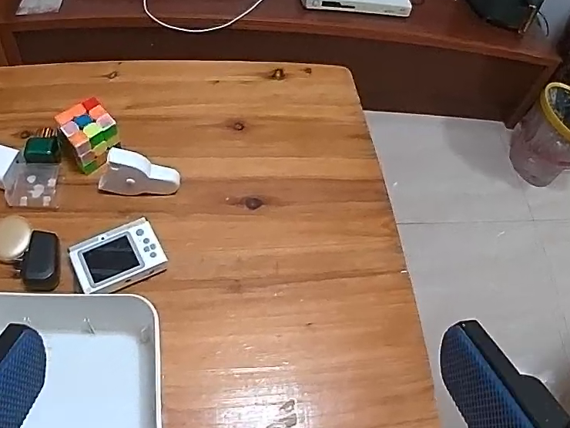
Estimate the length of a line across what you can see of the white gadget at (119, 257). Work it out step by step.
True size: about 8.9 cm
Endpoints: (75, 276), (158, 241)
Size in pixels = sqrt((158 - 75)^2 + (276 - 241)^2) = 90 px
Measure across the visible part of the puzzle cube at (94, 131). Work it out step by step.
True size: about 5.8 cm
Endpoints: (68, 147), (114, 120)
Size in pixels = sqrt((114 - 68)^2 + (147 - 120)^2) = 53 px
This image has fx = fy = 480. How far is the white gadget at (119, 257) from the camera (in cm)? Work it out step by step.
Distance from the camera = focal length * true size / size in pixels = 480 * 8.9 / 90 = 47.5 cm
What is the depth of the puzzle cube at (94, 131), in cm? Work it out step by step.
Distance from the camera = focal length * true size / size in pixels = 480 * 5.8 / 53 = 52.5 cm
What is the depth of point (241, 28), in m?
1.186
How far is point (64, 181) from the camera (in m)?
0.515
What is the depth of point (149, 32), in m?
1.176
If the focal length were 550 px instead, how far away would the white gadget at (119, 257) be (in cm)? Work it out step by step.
Distance from the camera = focal length * true size / size in pixels = 550 * 8.9 / 90 = 54.4 cm
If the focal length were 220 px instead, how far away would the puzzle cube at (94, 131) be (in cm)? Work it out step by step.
Distance from the camera = focal length * true size / size in pixels = 220 * 5.8 / 53 = 24.1 cm
